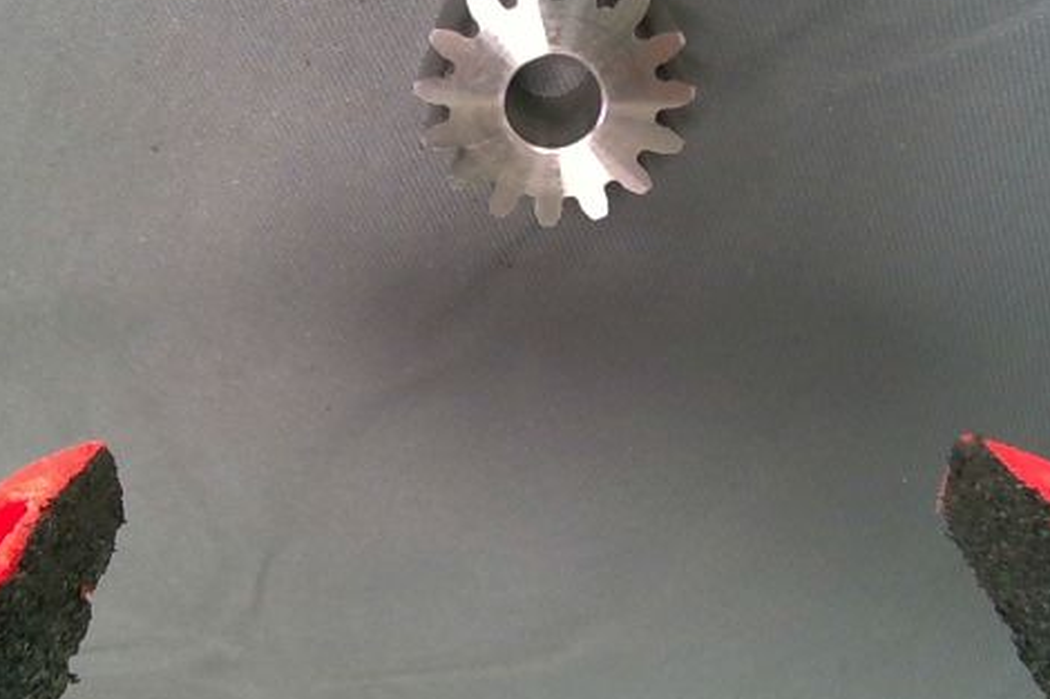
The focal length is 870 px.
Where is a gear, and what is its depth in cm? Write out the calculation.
Pixel: (555, 94)
Opposite edges: (472, 15), (642, 166)
Span in pixels = √((642 − 472)² + (166 − 15)²) = 227 px
True span ≈ 3.5 cm
Depth = focal length × true span ÷ span in pixels = 870 × 3.5 ÷ 227 = 13.4 cm
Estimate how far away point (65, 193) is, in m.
0.17
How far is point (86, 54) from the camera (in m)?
0.16
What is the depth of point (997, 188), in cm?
15.7
